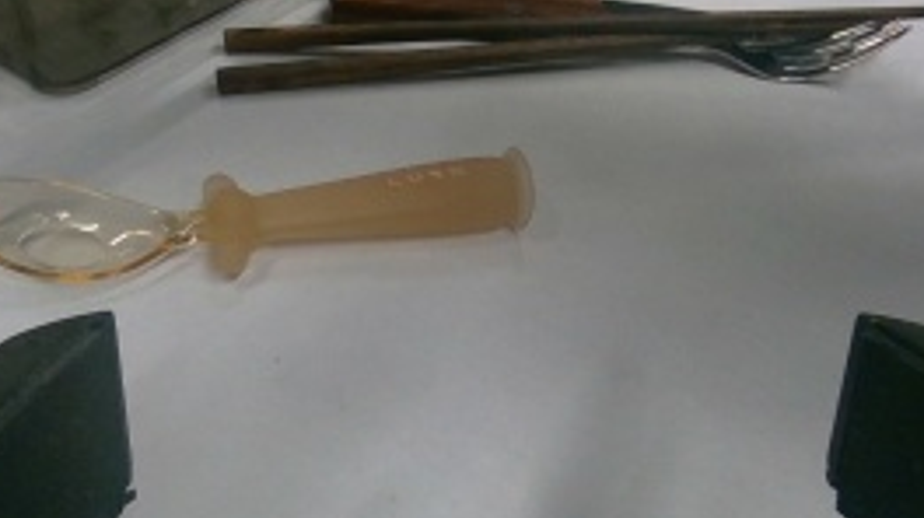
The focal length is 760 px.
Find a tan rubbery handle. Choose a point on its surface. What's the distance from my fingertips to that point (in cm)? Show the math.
Where the fingertips would meet: at (474, 341), depth ≈ 11.4 cm
Tan rubbery handle: at (456, 194), depth ≈ 19.1 cm
Ahead = object depth - fingertip depth = 19.1 - 11.4 = 7.7 cm
Right of the fingertips ≈ 0.2 cm
Down from the fingertips ≈ -3.2 cm
Distance = sqrt(ahead^2 + right^2 + down^2) = sqrt(7.7^2 + 0.2^2 + (-3.2)^2) = 8.3 cm
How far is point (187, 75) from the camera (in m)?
0.228
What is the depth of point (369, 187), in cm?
18.9
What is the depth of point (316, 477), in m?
0.149
